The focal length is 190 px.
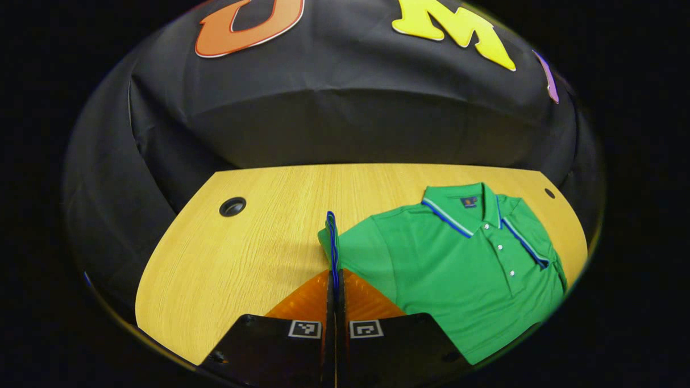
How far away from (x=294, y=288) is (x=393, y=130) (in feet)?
1.10

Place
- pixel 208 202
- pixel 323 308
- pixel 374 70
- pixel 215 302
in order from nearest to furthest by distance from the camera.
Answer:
pixel 323 308 → pixel 215 302 → pixel 374 70 → pixel 208 202

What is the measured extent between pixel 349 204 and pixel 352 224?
4.4 centimetres

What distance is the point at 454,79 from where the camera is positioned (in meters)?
0.24

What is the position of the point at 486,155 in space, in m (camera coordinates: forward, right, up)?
(0.351, 0.363, 0.114)

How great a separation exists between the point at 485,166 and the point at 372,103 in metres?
0.35

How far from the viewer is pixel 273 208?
270mm

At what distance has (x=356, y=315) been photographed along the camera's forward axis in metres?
0.08

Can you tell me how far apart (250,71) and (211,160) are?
0.28 metres

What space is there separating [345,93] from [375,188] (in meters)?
0.20

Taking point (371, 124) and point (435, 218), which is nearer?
point (435, 218)

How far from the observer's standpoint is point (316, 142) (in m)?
0.35

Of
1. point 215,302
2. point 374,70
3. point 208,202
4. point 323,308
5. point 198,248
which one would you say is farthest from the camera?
point 208,202

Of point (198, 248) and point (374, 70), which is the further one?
point (374, 70)

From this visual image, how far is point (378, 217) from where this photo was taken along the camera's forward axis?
245mm

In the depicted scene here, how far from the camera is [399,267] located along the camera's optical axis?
177 mm

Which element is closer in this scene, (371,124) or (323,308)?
(323,308)

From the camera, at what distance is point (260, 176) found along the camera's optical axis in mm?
357

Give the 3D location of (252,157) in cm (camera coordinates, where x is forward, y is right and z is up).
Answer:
(37.4, -21.4, 9.7)

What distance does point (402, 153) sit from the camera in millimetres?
365

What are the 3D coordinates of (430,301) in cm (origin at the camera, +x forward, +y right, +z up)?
(13.5, 8.6, -12.0)

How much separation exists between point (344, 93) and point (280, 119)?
5.31 inches

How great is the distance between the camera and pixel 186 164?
1.171 ft
